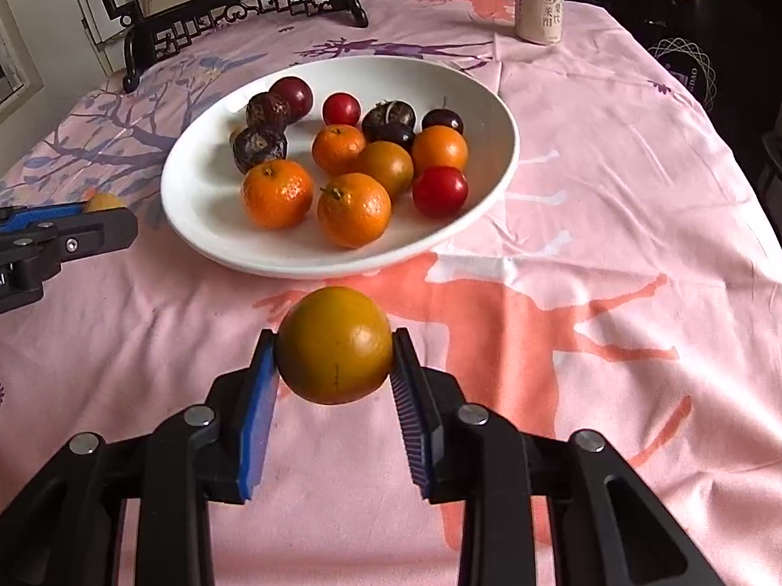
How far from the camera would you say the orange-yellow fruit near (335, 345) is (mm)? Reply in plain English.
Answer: Measured from the camera, the orange-yellow fruit near (335, 345) is 105 mm away.
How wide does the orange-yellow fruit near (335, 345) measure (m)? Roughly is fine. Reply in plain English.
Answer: The real width of the orange-yellow fruit near (335, 345) is roughly 0.03 m.
